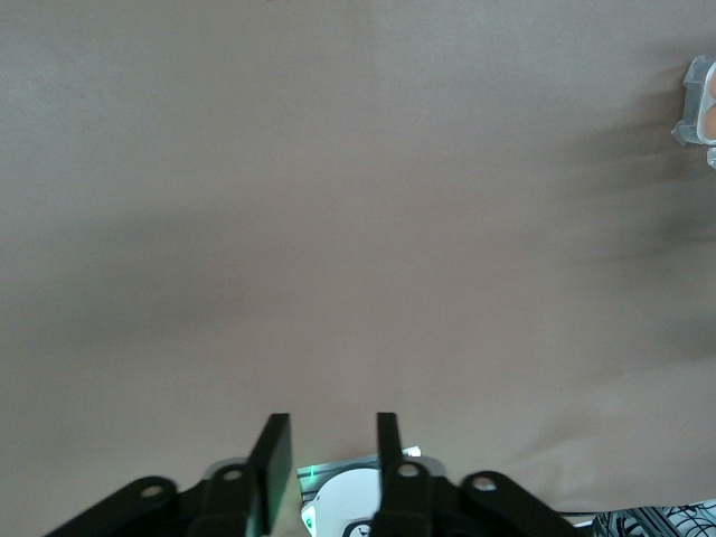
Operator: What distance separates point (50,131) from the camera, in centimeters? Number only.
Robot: 46.4
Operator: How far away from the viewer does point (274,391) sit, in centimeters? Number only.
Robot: 61.2
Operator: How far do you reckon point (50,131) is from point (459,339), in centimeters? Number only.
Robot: 55.8
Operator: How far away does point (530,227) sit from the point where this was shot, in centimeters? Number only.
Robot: 57.4
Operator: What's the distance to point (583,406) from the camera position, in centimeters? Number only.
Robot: 69.5
